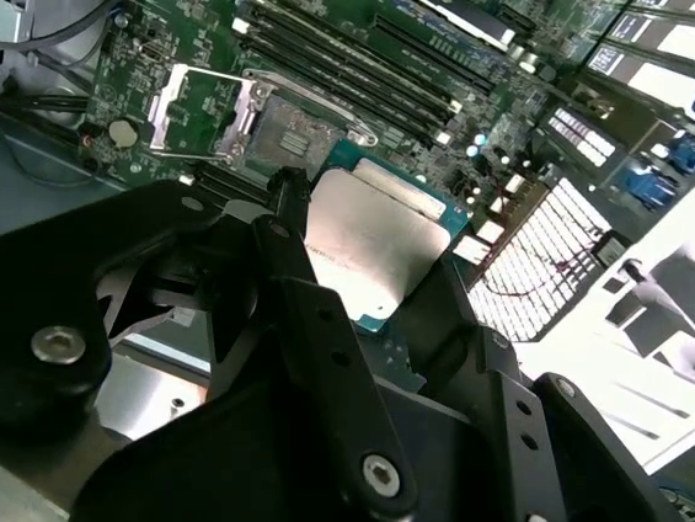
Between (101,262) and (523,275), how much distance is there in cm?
27.8

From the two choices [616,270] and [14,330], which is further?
[616,270]

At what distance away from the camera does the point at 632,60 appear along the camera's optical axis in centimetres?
32.5

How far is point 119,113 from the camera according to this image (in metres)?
0.344

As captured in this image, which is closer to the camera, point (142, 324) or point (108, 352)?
point (108, 352)

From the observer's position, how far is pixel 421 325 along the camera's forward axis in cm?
14.8

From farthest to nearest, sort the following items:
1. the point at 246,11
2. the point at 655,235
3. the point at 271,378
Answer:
the point at 246,11 → the point at 655,235 → the point at 271,378

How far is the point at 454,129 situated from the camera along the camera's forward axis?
33.4cm

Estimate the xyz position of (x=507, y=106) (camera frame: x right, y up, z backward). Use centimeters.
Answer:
(10.9, 10.6, -33.8)

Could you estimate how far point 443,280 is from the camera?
148 millimetres

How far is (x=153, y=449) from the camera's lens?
0.060 m

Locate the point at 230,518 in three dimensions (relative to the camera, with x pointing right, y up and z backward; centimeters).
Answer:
(-1.4, -3.1, -5.7)

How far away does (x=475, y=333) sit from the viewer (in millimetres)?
125

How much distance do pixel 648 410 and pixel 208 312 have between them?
553mm

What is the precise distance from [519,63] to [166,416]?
0.434 metres

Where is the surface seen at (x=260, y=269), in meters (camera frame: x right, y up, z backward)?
(-0.018, -0.002, -0.100)

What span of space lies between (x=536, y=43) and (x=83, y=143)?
0.324 metres

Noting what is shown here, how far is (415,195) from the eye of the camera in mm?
145

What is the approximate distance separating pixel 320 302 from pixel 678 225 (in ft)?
0.640

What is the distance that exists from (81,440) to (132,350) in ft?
0.709

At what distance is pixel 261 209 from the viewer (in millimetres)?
130

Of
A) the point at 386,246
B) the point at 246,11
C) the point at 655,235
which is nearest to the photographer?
the point at 386,246

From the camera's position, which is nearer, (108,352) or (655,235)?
(108,352)
